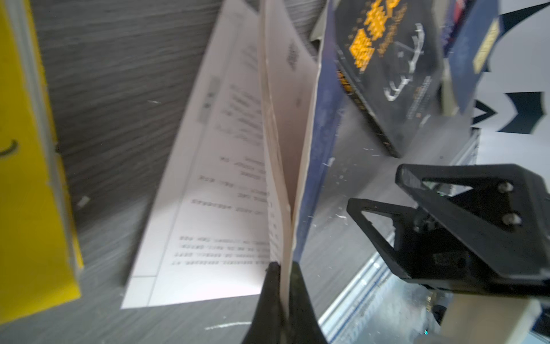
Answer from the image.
[request] which is deeper point (70,40) or the yellow label at (486,46)
[reply] yellow label at (486,46)
[request] I want to know how far the yellow label at (486,46) is from point (70,40). Use millimeters. Number only.
[reply] 553
[request] How much distance separates the camera from point (484,291) in millimeters? Number only.
[reply] 137
